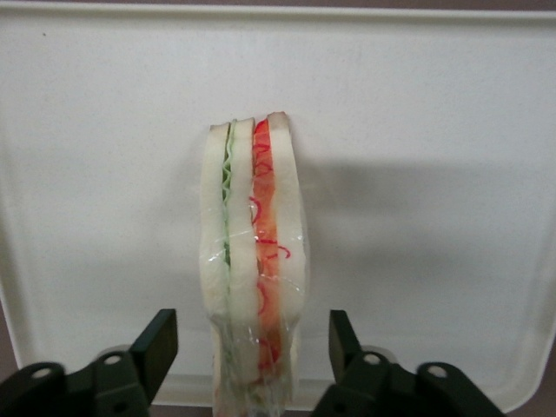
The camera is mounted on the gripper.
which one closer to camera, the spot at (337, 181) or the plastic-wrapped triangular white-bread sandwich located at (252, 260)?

the plastic-wrapped triangular white-bread sandwich located at (252, 260)

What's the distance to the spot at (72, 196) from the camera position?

0.215 m

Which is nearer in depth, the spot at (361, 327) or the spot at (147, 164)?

the spot at (147, 164)

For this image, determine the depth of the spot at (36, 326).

0.244 m

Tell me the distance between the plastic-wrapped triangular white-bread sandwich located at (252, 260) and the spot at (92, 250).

0.138 m

